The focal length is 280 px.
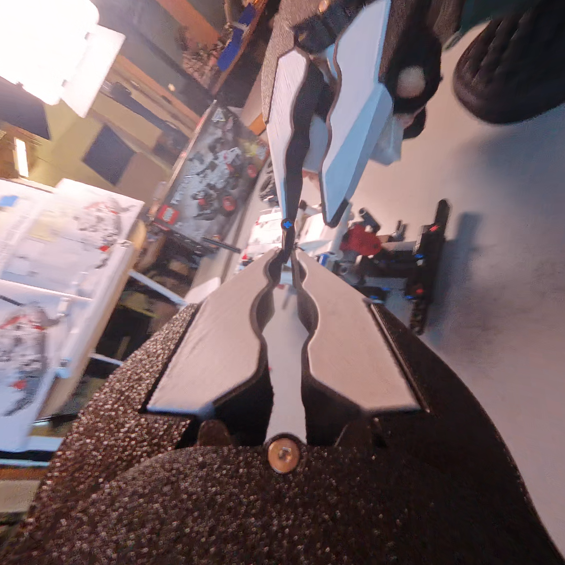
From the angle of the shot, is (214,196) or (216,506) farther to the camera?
(214,196)

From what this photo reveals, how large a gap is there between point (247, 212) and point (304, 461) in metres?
0.545

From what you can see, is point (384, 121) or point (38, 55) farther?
point (38, 55)

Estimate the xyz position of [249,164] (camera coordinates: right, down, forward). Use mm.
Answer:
(-69, -251, 591)

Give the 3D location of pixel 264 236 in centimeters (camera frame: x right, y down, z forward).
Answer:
(-1.6, -4.0, 24.2)

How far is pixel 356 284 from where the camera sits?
0.678 ft

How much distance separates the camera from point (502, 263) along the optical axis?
0.544ft

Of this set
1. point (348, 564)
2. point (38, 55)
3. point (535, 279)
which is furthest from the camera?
point (38, 55)

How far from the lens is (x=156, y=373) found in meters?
0.073

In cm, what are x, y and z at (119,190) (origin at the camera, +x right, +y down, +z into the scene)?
(-101.6, -57.0, 175.9)

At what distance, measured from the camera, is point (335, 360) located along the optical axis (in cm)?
7.6

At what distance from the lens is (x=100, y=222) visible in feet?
1.526

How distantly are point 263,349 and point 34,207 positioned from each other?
55.0 cm

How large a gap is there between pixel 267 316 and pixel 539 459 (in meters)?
0.141

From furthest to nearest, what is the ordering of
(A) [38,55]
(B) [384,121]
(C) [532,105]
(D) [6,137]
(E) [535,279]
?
(D) [6,137], (A) [38,55], (C) [532,105], (E) [535,279], (B) [384,121]

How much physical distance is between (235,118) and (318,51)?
45.8 cm

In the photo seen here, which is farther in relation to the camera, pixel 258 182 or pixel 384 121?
pixel 258 182

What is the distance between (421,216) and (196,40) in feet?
15.296

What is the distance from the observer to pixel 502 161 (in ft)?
0.631

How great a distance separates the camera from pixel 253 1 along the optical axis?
3219mm

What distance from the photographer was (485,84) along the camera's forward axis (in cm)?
20.9

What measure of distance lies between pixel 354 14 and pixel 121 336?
242.0 centimetres

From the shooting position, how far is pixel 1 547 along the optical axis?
3492 millimetres
